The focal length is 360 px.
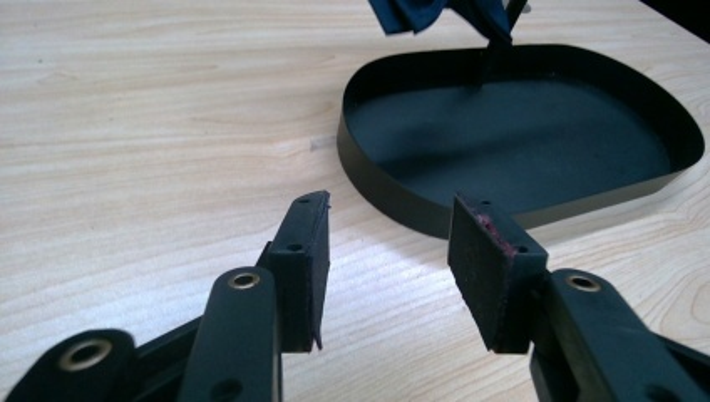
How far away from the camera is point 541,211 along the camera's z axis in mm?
209

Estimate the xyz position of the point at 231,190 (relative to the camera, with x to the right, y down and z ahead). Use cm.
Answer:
(-7.2, -0.7, 21.1)

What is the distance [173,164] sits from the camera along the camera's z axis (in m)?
0.215

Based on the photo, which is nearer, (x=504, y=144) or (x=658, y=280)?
(x=658, y=280)

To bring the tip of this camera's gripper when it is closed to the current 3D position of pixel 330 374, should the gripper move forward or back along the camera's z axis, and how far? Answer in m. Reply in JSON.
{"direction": "forward", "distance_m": 0.048}

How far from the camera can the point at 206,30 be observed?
11.94 inches

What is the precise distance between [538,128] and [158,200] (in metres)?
0.283

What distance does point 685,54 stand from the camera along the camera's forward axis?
452 mm

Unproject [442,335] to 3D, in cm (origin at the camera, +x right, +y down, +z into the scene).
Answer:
(4.4, 6.7, 18.1)

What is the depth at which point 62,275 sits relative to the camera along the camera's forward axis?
167 millimetres

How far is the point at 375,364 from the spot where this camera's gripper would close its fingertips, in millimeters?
86

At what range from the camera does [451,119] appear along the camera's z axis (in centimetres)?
28.4

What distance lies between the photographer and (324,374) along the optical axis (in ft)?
0.528

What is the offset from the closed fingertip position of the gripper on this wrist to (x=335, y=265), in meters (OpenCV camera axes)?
(-0.020, 0.027, 0.080)

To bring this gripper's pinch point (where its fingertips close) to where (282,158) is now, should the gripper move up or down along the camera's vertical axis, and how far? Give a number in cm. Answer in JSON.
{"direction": "up", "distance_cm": 3.5}

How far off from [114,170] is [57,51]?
12.8 centimetres

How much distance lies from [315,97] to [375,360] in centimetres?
19.0

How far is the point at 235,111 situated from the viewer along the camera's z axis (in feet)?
0.824

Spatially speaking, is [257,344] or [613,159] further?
[613,159]

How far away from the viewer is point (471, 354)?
0.178 metres

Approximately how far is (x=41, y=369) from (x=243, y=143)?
196 millimetres

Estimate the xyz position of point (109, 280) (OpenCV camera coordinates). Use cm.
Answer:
(-11.5, 3.7, 16.9)

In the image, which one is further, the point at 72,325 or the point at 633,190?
the point at 633,190

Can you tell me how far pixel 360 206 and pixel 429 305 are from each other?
0.227ft

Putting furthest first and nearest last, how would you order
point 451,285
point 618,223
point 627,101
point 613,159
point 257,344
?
point 627,101, point 613,159, point 618,223, point 451,285, point 257,344

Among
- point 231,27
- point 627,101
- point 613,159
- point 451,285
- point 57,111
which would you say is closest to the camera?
point 451,285

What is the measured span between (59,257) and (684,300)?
0.346 m
